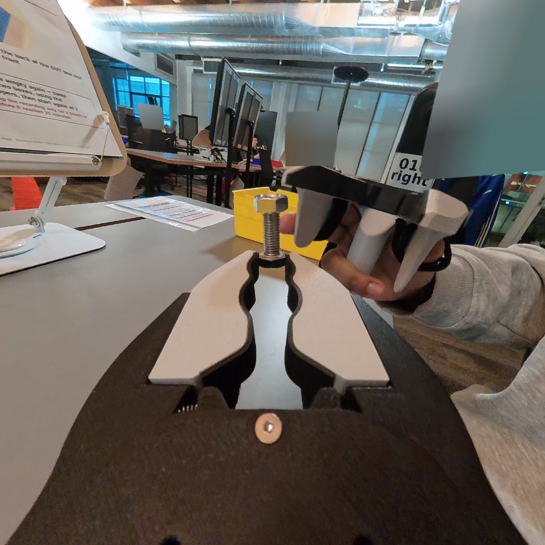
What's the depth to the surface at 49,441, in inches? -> It's about 5.9 in away.
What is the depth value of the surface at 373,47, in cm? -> Around 386.3 cm.
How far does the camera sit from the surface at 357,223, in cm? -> About 20.3 cm from the camera.
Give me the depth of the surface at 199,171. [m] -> Around 2.517 m.
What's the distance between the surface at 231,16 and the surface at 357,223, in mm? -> Straight line: 5686 mm.
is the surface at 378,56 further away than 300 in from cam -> no
